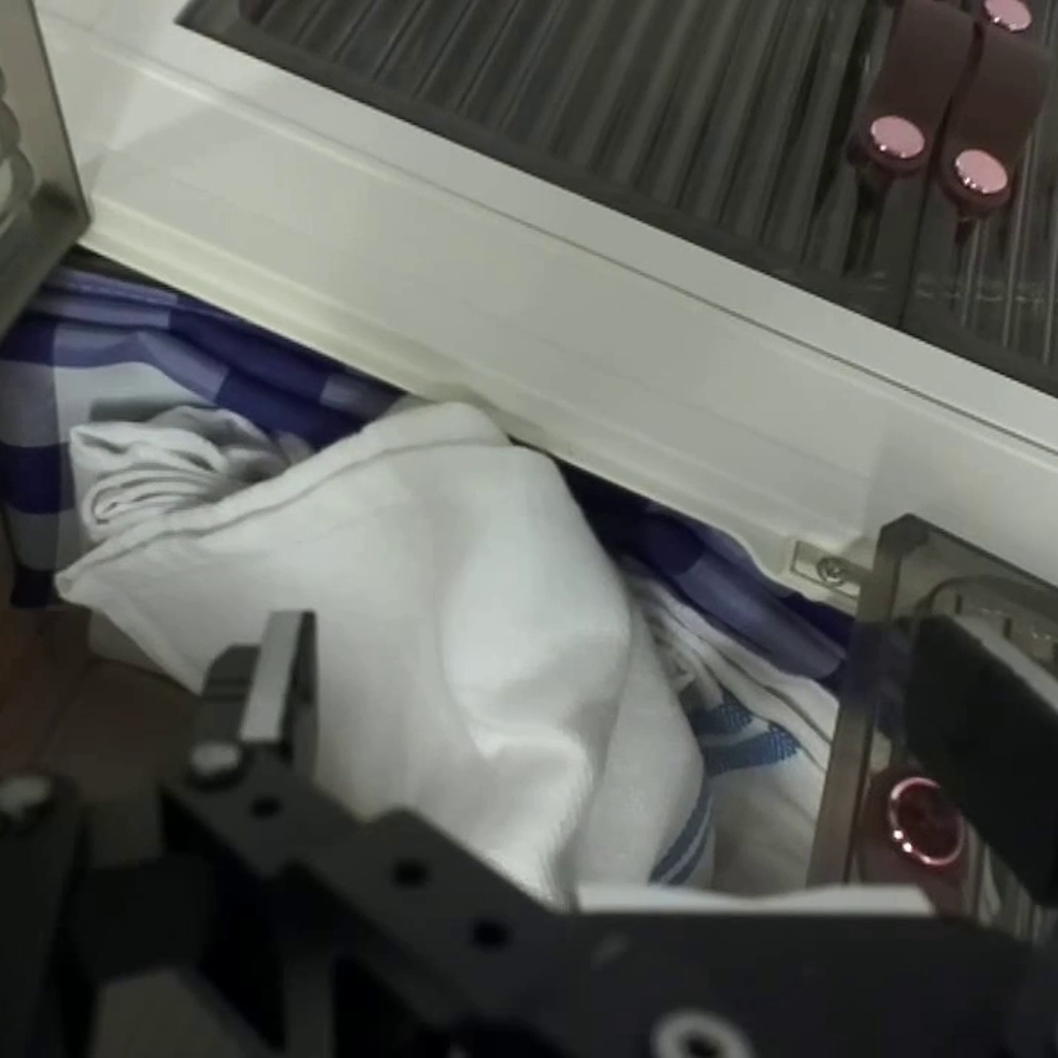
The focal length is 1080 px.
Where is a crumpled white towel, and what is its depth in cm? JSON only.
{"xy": [463, 573], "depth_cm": 23.3}
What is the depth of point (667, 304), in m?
0.255
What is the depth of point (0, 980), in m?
0.084
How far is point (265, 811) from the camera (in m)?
0.107
